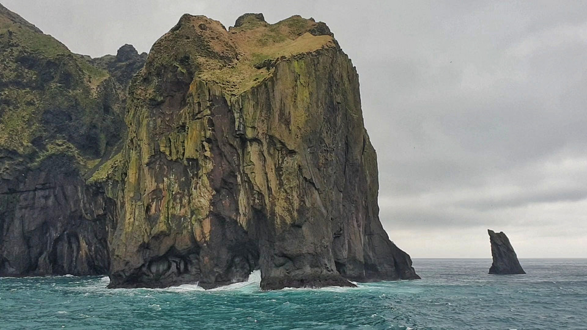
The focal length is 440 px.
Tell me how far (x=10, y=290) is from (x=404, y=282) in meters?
52.8

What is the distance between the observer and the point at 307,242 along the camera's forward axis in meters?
52.5

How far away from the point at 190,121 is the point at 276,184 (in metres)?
15.3

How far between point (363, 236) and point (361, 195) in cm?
638

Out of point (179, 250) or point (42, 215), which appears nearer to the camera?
point (179, 250)

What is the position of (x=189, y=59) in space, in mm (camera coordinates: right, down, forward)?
(-15003, -15179, 63281)

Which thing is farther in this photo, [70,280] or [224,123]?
[70,280]

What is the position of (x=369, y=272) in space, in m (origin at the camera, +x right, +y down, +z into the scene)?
(11.87, 16.83, 68.56)

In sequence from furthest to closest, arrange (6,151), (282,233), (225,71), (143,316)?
(6,151), (225,71), (282,233), (143,316)

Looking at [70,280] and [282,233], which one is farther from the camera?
[70,280]

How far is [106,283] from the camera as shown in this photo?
63500 millimetres

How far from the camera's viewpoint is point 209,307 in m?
37.2

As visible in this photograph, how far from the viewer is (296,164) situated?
54375mm

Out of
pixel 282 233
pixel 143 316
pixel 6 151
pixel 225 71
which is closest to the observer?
pixel 143 316

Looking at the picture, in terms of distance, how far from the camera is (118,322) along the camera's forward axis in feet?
99.5

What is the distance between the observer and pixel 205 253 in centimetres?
5506

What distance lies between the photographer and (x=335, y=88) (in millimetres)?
63875

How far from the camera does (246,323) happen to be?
29.8 metres

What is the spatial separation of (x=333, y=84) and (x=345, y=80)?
4.25 m

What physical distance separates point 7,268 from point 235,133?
5041cm

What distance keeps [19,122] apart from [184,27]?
3845 centimetres

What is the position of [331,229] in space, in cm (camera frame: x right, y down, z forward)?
(492, 831, 5666)

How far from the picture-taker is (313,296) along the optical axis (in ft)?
143
